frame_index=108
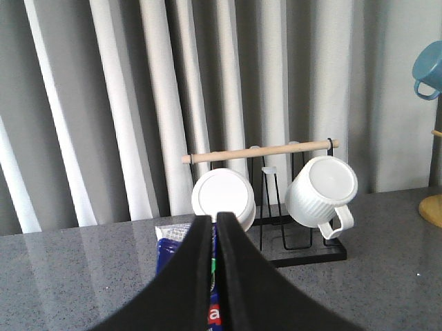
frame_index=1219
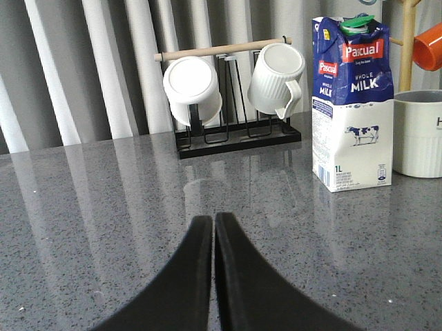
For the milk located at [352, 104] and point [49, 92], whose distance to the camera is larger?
Point [49, 92].
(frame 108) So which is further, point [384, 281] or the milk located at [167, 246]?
Point [384, 281].
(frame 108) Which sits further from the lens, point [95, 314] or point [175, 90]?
Point [175, 90].
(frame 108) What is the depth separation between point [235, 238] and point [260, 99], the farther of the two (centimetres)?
Around 54.6 centimetres.
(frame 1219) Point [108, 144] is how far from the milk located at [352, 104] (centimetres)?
Around 53.1 centimetres.
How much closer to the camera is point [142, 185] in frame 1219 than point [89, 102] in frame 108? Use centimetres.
12.6 centimetres.
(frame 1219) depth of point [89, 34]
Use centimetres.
Around 69.2 centimetres.
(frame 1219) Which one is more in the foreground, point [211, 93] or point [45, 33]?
Point [211, 93].
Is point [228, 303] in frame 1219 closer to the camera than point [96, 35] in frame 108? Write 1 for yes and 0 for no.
1
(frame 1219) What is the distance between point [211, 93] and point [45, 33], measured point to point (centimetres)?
Around 38.5 centimetres.
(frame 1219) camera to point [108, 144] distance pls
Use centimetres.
Around 73.2 centimetres.
